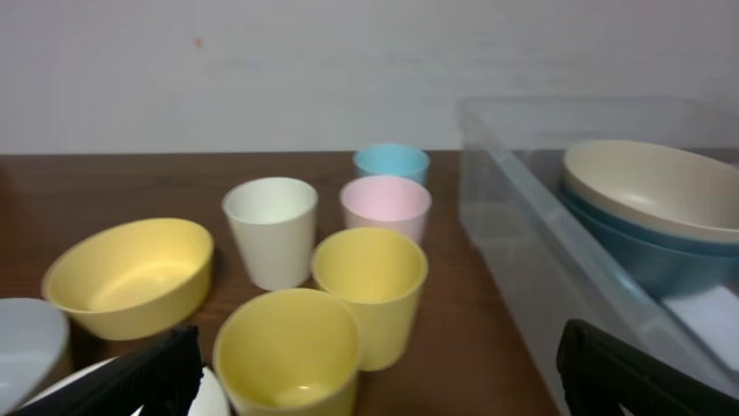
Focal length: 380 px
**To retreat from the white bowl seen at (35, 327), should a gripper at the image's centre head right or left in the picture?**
right

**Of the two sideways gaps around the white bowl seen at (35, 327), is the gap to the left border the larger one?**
no

